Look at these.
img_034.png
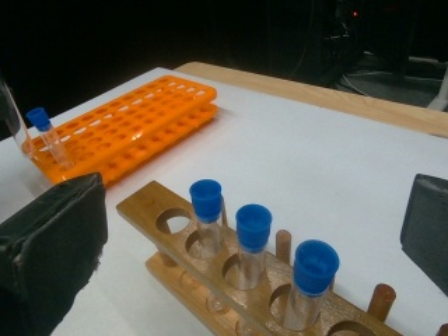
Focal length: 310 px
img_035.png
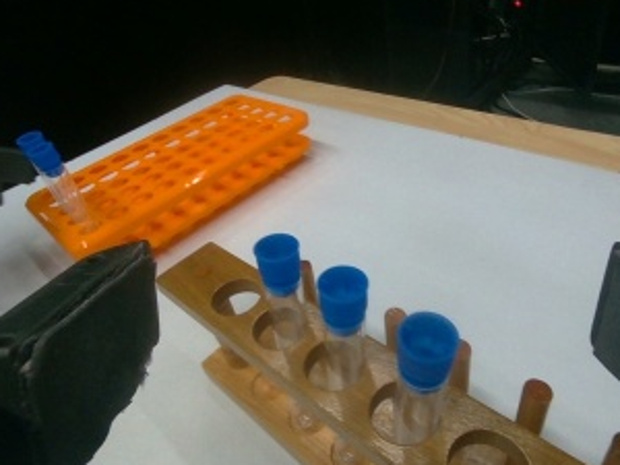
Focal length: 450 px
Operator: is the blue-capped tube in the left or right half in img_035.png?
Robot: Right.
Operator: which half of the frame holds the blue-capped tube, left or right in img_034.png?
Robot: Right.
